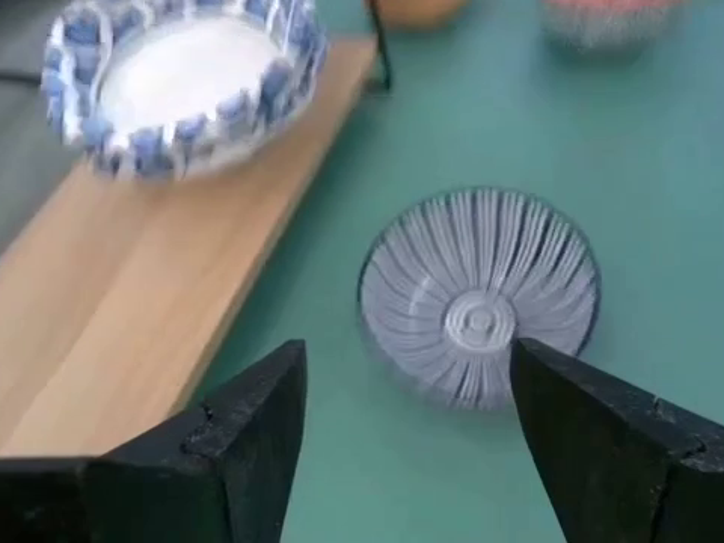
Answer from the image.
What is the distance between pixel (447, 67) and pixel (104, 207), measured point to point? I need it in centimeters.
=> 30.4 centimeters
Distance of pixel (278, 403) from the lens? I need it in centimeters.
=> 8.0 centimeters
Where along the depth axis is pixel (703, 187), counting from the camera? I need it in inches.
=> 12.4 inches
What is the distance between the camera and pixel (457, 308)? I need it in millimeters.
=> 298 millimeters
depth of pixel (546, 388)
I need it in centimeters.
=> 8.8 centimeters
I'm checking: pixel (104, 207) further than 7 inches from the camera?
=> yes
